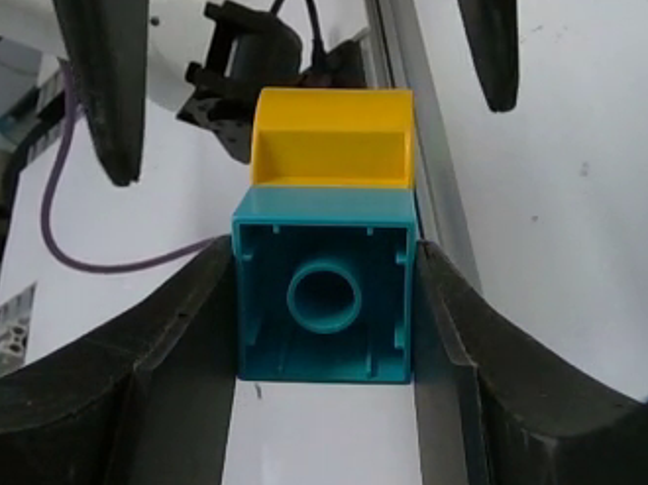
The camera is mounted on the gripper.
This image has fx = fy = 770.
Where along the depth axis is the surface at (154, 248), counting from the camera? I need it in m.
0.745 m
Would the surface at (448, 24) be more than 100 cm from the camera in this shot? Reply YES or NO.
NO
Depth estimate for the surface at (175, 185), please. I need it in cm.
75.7 cm
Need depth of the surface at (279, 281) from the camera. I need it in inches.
5.5 in
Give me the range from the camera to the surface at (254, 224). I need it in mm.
132 mm
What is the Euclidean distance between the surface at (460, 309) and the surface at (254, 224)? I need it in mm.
42 mm
